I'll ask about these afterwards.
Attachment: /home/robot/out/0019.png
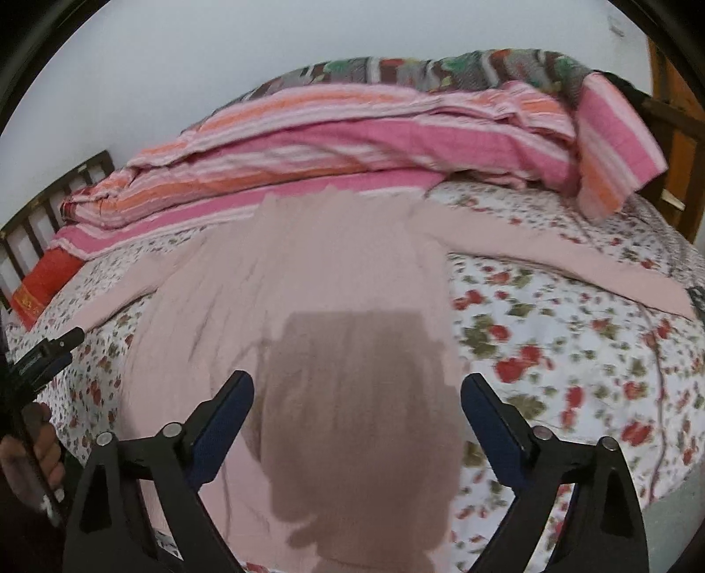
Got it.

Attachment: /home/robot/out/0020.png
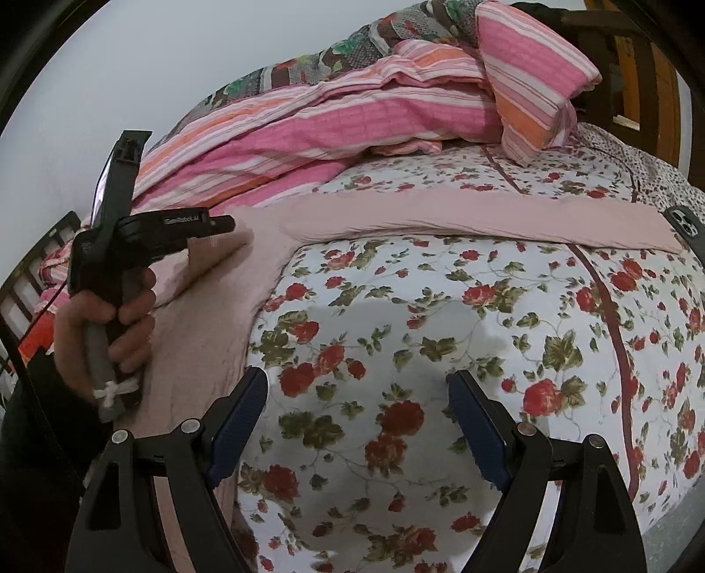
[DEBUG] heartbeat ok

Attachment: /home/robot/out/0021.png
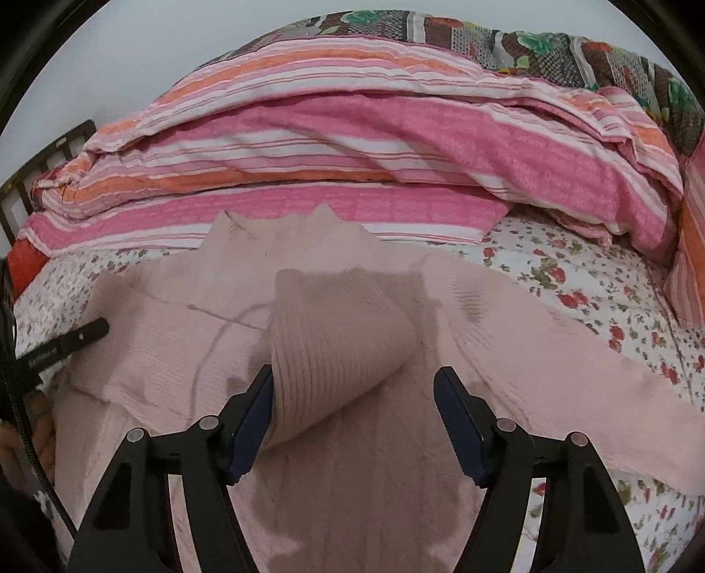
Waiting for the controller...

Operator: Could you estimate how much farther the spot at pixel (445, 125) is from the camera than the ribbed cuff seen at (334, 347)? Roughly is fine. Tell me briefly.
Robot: 96 mm, approximately.
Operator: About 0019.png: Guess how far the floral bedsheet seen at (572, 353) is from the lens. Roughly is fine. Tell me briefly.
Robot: Approximately 162 mm.
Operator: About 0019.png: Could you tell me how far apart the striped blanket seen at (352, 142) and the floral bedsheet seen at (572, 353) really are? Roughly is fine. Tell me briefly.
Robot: Just about 460 mm.
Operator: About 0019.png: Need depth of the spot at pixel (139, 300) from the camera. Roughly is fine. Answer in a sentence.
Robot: It's roughly 305 mm from the lens.
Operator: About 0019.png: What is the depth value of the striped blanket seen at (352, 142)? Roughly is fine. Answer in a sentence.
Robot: The camera is 431 mm from the striped blanket seen at (352, 142).
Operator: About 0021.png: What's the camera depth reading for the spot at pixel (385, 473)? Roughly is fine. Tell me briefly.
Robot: 117 mm.
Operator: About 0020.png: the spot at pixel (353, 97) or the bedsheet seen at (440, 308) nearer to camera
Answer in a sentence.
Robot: That would be the bedsheet seen at (440, 308).
